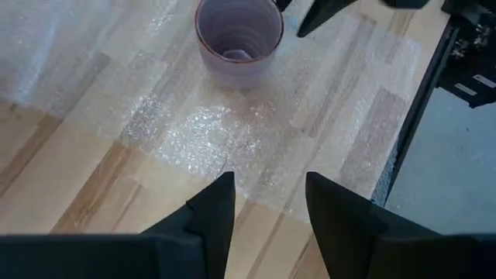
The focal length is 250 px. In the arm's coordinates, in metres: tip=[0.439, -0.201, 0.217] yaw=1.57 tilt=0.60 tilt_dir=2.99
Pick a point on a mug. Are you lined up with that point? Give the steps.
Mug: pixel (238, 31)
Going straight down, the gripper lands at: (241, 197)
Offset right in the image ≈ -0.008 m
Offset up in the image ≈ 0.199 m
Image right, in the arm's axes = (cos(yaw), sin(yaw)) = (cos(1.57), sin(1.57)) = (0.001, 1.000)
Image up, in the arm's axes = (-sin(yaw), cos(yaw)) = (-1.000, 0.001)
Move = offset right × image right + offset up × image up = -0.008 × (0.001, 1.000) + 0.199 × (-1.000, 0.001) = (-0.199, -0.008) m
Target = tip + move = (0.439, -0.201) + (-0.199, -0.008) = (0.240, -0.209) m
Distance to move = √((-0.199)² + (-0.008)²) = 0.199 m
Lined up (within 0.02 m)? 0.199 ≥ 0.02, so no
